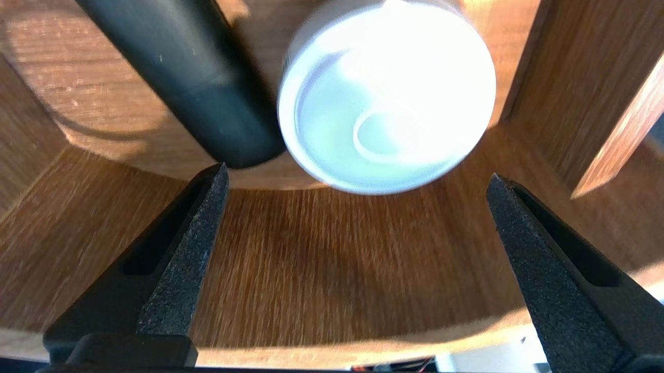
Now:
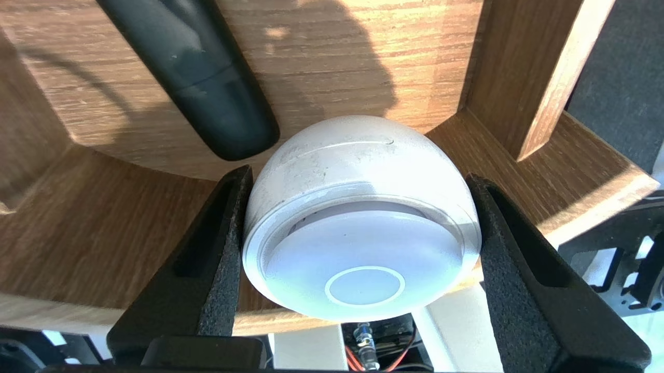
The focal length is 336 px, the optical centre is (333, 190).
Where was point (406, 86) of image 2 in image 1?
hidden
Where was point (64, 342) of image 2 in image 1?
hidden
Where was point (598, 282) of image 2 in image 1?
hidden
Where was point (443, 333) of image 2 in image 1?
out of view
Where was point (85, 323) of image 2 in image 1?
hidden
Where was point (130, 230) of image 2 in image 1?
[122, 246]
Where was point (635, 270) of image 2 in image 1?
out of view
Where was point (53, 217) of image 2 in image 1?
[38, 232]
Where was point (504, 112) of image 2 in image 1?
[559, 132]
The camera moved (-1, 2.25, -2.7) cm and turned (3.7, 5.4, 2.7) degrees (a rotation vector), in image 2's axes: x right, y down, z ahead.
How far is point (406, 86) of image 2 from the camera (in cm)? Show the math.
In image 1: hidden, so can't triangulate
Depth by eye ≈ 20.7 cm
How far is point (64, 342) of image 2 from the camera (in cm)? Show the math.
In image 1: hidden, so can't triangulate
Depth by eye ≈ 29.9 cm
